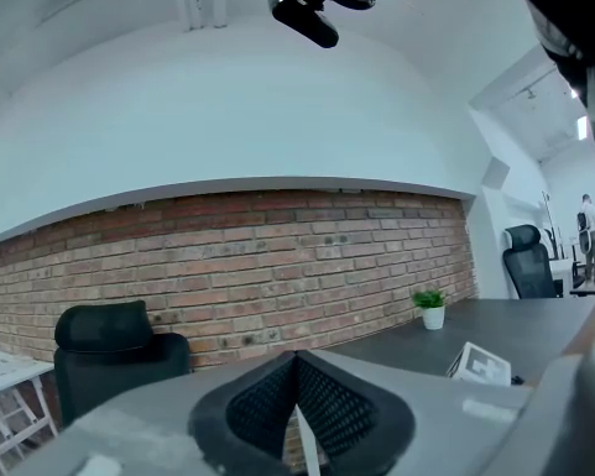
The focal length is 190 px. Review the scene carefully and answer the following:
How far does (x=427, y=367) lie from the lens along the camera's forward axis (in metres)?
0.42

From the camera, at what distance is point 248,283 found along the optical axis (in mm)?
669

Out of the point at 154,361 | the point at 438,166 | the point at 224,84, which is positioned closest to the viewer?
the point at 154,361

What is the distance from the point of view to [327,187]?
0.78 metres

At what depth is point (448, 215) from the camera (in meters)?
1.05

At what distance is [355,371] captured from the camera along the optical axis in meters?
0.08

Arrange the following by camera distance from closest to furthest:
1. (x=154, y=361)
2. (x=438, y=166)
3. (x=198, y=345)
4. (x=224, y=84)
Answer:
(x=154, y=361)
(x=198, y=345)
(x=224, y=84)
(x=438, y=166)

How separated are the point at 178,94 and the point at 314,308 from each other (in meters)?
1.11

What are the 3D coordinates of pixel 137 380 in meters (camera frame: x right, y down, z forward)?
(-0.491, 0.432, 0.363)

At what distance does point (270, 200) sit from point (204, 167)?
287 mm

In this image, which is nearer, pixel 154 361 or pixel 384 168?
pixel 154 361

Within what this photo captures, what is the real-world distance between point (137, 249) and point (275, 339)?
649 millimetres

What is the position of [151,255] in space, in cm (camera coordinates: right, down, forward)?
(-56.2, 5.8, 60.1)

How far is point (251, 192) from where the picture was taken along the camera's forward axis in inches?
29.77

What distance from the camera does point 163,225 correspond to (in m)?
0.64

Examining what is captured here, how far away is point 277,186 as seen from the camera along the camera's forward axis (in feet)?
2.35

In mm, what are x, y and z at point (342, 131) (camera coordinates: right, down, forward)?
(200, -476, 775)

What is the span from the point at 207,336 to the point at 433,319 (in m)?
0.91

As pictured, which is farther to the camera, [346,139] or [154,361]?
[346,139]

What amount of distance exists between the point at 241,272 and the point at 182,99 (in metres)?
0.80

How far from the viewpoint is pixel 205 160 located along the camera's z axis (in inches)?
23.80

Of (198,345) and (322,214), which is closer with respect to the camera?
(198,345)

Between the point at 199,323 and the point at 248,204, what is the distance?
0.50 m
